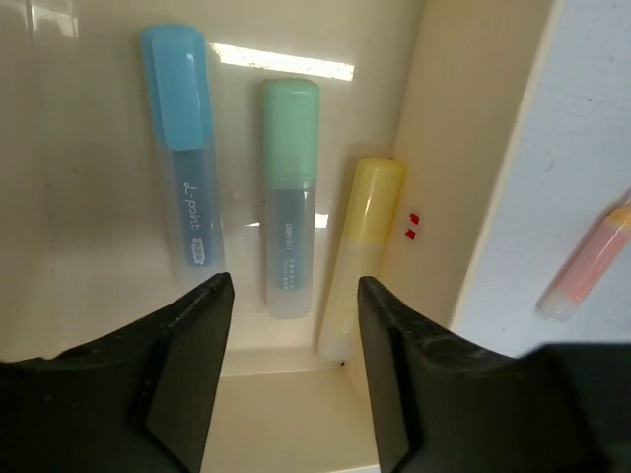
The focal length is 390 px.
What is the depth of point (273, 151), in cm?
17.1
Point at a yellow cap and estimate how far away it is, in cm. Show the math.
Location: (378, 181)
Edge pixels: (362, 242), (383, 158)
Size in the image = sqrt((383 - 362)^2 + (242 - 158)^2) = 87 px
Real size ≈ 4.3 cm
Distance = focal length * real size / size in the image = 390 * 4.3 / 87 = 19.3 cm
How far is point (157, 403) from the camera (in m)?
0.082
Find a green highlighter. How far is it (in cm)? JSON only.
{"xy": [292, 99], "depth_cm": 16.3}
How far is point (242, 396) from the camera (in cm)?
21.4
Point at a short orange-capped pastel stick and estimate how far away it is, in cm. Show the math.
Location: (588, 266)
Edge pixels: (577, 252), (603, 272)
Size in the image = sqrt((603 - 577)^2 + (272 - 252)^2) = 33 px
Real size ≈ 2.1 cm
Distance = focal length * real size / size in the image = 390 * 2.1 / 33 = 24.8 cm
